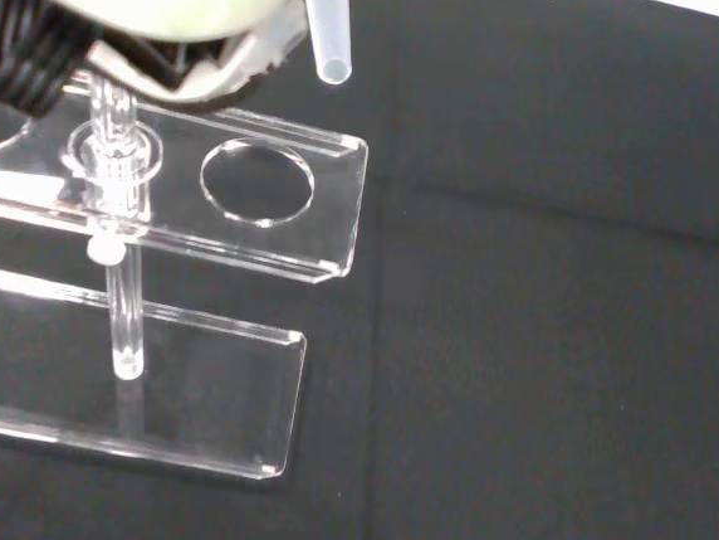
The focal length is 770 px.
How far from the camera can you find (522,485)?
18.60 inches

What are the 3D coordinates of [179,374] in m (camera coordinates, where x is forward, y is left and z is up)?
(0.463, 0.109, -0.063)

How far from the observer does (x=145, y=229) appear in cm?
29.3

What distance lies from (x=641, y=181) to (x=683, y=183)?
0.04m

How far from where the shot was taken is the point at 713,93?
77.7 cm

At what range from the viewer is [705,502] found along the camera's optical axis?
495 mm

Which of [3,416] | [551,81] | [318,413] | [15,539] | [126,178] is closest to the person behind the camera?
[126,178]

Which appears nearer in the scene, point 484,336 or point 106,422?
point 106,422

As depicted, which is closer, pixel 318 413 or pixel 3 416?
pixel 3 416

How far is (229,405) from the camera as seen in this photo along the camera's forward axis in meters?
0.46

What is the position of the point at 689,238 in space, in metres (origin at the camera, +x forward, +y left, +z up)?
(0.642, -0.271, 0.026)

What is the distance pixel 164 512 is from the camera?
414 millimetres

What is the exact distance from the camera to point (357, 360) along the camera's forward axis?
19.60 inches

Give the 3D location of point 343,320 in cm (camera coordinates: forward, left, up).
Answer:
(51.5, 1.1, -3.4)

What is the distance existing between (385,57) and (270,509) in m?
0.43

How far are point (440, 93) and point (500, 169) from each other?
0.312ft

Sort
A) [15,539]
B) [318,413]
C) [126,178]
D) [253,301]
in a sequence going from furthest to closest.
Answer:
[253,301], [318,413], [15,539], [126,178]

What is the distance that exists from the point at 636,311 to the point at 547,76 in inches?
10.44

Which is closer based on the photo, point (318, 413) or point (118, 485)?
point (118, 485)

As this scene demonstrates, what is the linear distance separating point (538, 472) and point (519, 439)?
0.02m

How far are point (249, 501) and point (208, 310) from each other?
0.422ft

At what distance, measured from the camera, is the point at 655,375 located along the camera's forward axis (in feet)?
1.80

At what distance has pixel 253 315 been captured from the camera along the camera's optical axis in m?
0.50
